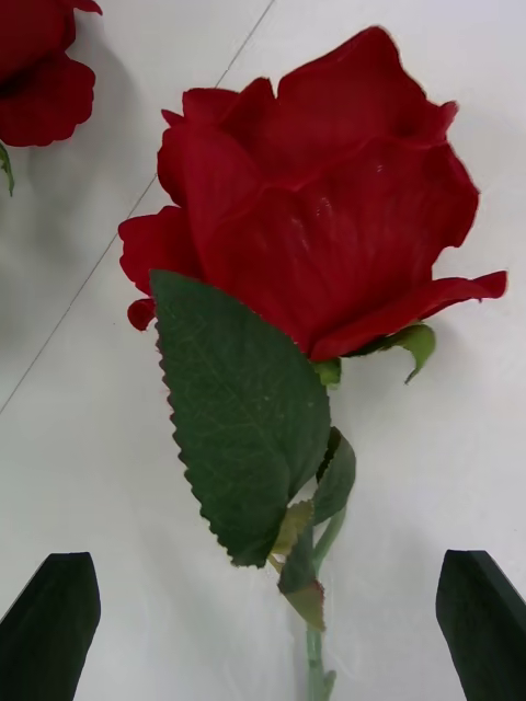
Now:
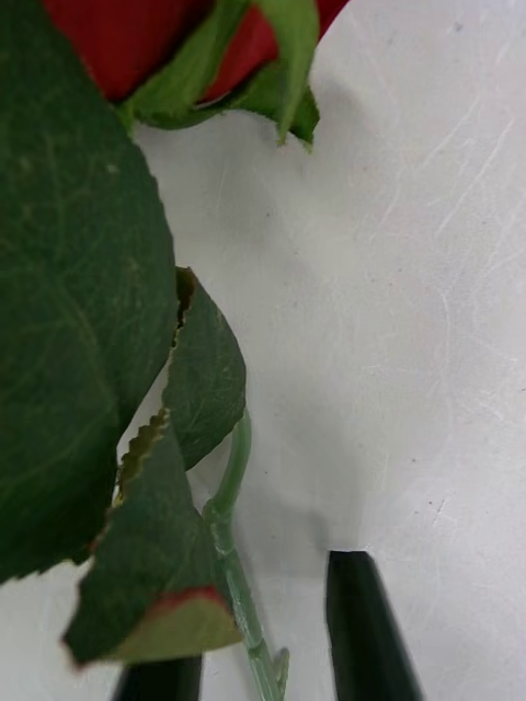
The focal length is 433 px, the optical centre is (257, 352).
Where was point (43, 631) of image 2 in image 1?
[241, 632]
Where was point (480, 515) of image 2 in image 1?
out of view
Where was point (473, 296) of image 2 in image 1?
out of view
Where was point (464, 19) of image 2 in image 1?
out of view
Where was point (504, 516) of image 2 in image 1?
out of view
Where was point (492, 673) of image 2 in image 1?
out of view
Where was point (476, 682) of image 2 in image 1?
out of view
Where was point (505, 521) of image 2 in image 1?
out of view
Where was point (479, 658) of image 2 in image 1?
out of view
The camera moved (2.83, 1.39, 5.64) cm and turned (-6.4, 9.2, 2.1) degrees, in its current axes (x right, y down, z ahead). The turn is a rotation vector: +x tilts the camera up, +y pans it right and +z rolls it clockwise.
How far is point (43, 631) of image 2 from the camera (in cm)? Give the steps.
In image 1: (241, 632)
Lens distortion: too large to triangulate
Estimated depth ≈ 11.4 cm
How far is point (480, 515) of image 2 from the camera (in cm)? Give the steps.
In image 1: out of view, so can't triangulate
Estimated depth ≈ 10.1 cm
